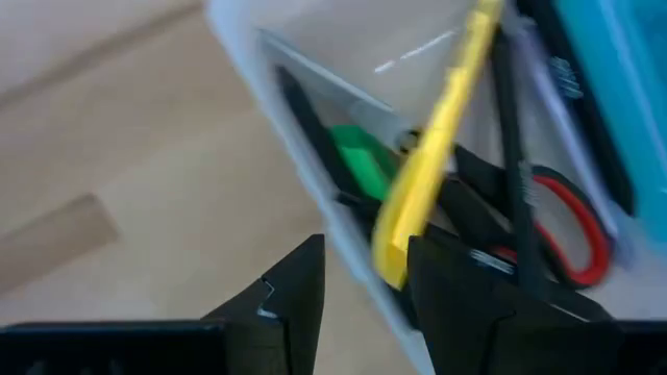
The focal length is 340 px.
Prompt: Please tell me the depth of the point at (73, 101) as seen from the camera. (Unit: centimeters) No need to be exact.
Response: 15 centimetres

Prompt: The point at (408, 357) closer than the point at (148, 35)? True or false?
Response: false

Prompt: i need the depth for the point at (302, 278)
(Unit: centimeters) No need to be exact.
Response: 7 centimetres

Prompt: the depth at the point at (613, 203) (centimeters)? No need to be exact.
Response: 17 centimetres

